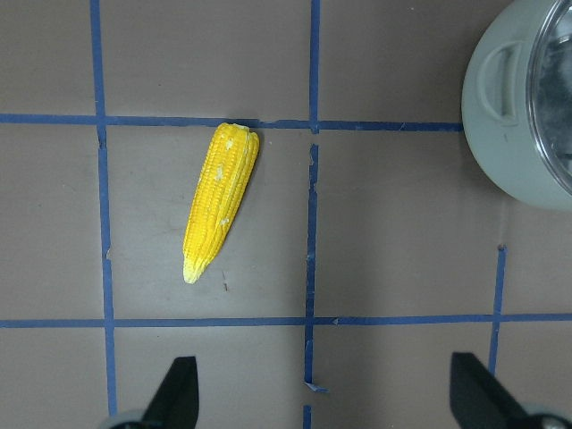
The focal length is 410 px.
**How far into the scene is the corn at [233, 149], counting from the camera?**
~44 cm

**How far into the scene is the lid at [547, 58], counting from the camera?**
~37 cm

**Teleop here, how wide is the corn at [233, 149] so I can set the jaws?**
~5 cm

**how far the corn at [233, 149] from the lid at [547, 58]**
~31 cm

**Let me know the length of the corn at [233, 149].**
~19 cm

